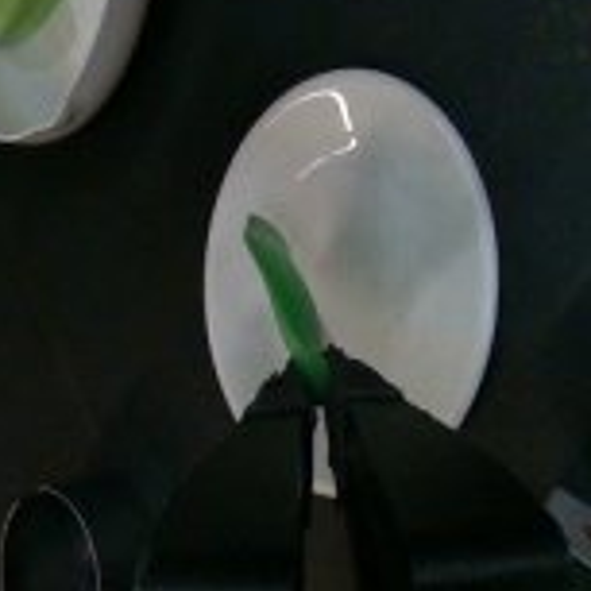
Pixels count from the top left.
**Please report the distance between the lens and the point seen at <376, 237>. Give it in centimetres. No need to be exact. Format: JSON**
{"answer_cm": 18}

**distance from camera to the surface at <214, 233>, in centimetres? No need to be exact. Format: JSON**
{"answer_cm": 21}

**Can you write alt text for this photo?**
A black gripper holds a slender green item above a white oval dish on a dark surface.

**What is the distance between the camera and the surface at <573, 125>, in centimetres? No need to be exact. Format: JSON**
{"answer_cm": 16}

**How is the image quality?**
Dim and somewhat blurry

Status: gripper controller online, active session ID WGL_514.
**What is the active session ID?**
WGL_514

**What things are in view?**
A black gripper, a long green object, an oval white dish, part of another white container and a dark surface are in view.

